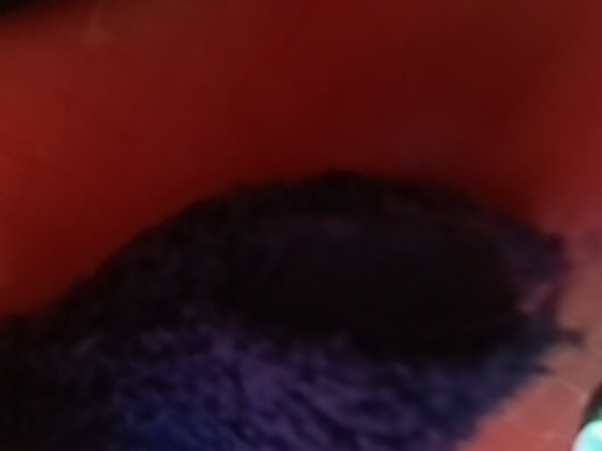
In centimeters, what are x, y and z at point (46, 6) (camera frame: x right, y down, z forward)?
(-2.8, -2.4, 6.7)

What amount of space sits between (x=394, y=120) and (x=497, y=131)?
1.3cm

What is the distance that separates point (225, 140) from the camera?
7.1cm

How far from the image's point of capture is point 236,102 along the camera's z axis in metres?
0.070

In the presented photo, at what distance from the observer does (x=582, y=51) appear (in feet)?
0.227

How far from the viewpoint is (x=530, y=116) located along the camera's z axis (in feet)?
0.233

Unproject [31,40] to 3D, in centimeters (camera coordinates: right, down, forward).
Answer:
(-3.0, -2.1, 6.8)

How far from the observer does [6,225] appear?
0.243 feet

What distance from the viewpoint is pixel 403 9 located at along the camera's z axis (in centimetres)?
6.8

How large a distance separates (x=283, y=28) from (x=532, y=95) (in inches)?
1.20

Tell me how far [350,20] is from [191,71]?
19 mm

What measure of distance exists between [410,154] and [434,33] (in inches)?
0.56

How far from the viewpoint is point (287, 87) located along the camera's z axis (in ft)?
0.230

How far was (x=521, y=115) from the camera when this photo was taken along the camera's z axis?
7.1 centimetres

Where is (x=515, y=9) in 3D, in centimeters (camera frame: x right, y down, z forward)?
(2.5, -2.5, 6.8)

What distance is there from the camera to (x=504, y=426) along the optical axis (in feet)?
0.284

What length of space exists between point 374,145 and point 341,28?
0.014 meters
